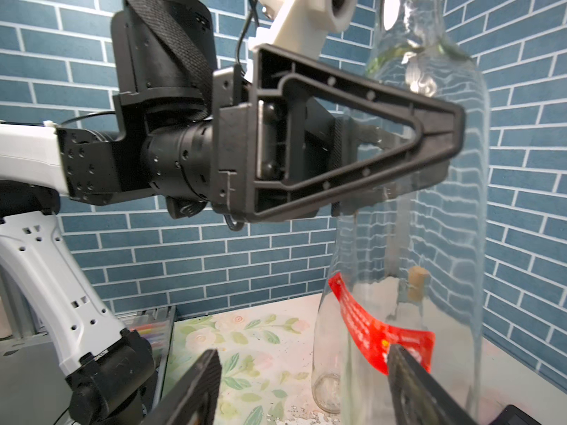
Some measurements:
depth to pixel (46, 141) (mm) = 224
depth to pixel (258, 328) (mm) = 585
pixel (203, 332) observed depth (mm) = 571
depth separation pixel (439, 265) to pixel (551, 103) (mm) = 363
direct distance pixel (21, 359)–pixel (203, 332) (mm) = 343
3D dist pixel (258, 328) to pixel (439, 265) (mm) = 563
